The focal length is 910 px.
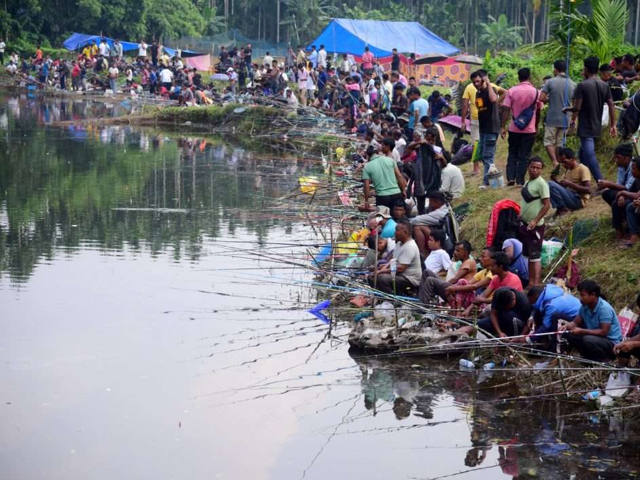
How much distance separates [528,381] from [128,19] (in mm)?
44441

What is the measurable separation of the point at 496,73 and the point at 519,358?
423 inches

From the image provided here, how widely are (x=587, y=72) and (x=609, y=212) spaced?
165 centimetres

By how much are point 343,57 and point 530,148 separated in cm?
2627

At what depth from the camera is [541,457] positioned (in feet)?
21.8

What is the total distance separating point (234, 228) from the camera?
14.5 meters

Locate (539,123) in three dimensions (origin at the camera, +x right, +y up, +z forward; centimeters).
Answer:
(329, 175, 1369)

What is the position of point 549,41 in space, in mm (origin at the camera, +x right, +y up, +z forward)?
(3571, 3080, 14165)

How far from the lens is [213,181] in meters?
19.3

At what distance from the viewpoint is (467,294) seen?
8.94 metres

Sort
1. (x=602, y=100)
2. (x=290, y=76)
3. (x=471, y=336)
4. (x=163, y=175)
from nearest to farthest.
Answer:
1. (x=471, y=336)
2. (x=602, y=100)
3. (x=163, y=175)
4. (x=290, y=76)

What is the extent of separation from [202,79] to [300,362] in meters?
31.8

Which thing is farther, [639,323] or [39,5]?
[39,5]

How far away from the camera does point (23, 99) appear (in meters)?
37.9

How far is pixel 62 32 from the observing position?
51001mm

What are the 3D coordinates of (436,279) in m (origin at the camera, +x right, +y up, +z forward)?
(1.18, -0.40, 9.25)

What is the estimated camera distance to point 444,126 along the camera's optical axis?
17382 mm

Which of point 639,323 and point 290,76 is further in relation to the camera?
point 290,76

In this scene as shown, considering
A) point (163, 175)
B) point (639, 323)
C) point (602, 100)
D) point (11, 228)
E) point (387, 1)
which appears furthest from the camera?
point (387, 1)

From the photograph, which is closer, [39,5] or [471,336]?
[471,336]

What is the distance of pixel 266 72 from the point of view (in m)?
31.3

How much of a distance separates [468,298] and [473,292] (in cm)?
9

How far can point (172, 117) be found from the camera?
99.7 ft
